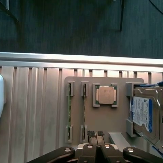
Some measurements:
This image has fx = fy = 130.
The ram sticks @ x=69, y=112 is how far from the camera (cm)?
The ram sticks @ x=69, y=112 sits about 32.2 centimetres away.

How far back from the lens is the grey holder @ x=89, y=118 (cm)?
The camera is 34.0 centimetres from the grey holder @ x=89, y=118.

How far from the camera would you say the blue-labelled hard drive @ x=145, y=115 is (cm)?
About 24.4 centimetres.

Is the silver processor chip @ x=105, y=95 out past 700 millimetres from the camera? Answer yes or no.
No.

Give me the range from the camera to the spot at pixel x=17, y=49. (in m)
I'd say 1.214 metres.

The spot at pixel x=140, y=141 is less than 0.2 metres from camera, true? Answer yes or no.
No.

